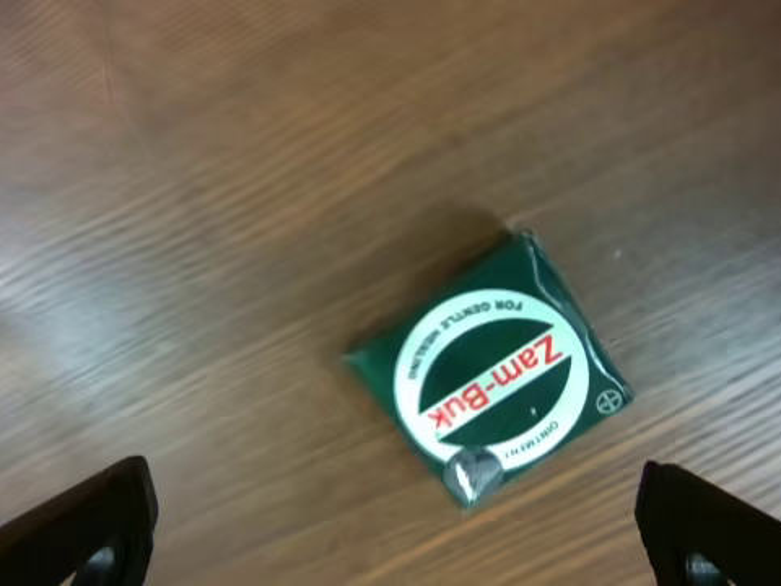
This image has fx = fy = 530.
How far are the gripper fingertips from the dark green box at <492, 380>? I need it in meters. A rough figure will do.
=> 0.06 m.
